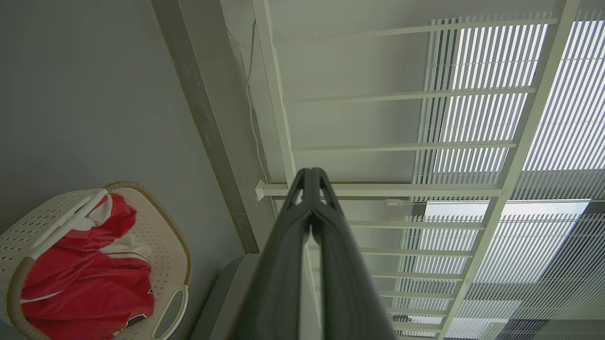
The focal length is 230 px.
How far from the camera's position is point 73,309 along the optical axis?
1.039 ft

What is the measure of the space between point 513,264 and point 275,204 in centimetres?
130.1

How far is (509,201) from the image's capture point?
98.2cm

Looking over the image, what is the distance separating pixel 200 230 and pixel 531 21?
3.953ft

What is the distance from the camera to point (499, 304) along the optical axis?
51.00 inches

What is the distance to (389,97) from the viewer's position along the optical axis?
73.3 cm

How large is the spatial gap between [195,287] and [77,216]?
21.10 inches

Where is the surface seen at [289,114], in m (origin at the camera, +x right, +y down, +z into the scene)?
(-0.054, -0.210, 1.011)

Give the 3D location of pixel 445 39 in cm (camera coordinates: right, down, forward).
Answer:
(45.8, -39.0, 71.0)

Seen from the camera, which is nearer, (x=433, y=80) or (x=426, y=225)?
(x=433, y=80)

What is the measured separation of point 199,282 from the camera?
0.711m

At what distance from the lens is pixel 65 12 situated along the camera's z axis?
369 mm

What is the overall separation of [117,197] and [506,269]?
169.2cm

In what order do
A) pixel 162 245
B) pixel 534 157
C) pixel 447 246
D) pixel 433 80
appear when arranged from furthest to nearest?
pixel 447 246 > pixel 534 157 > pixel 433 80 > pixel 162 245

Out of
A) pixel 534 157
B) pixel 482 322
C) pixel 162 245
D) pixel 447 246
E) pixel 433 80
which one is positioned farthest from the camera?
pixel 482 322

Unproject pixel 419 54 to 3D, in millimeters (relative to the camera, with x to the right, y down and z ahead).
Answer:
(433, -397, 834)

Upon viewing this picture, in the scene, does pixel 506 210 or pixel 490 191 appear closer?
pixel 490 191

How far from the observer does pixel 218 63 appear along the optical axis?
73.6 centimetres

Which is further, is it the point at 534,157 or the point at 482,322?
the point at 482,322

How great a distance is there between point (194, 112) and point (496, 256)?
1539mm

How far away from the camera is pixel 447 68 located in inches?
29.23

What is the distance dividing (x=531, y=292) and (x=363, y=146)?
1.406m

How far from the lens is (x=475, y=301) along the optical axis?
4.312ft
